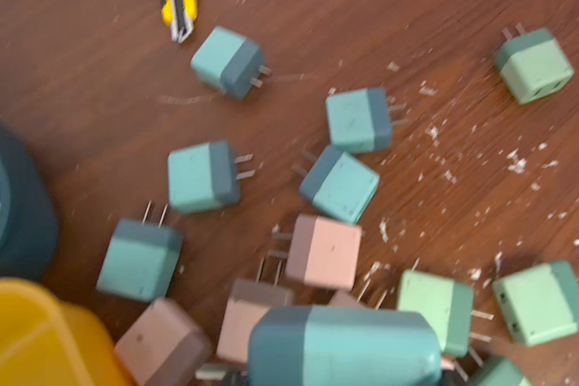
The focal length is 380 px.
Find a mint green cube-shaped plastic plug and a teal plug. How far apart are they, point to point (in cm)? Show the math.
Mint green cube-shaped plastic plug: at (532, 62), depth ~ 30.2 cm
Teal plug: at (340, 184), depth ~ 26.7 cm
Difference across the image ~ 17.7 cm
Depth difference = 30.2 - 26.7 = 3.5 cm
Distance = sqrt(difference across the image**2 + depth difference**2) = sqrt(17.7**2 + 3.5**2) = 18.0 cm
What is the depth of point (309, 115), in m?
0.319
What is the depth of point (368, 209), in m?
0.288
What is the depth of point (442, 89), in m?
0.326
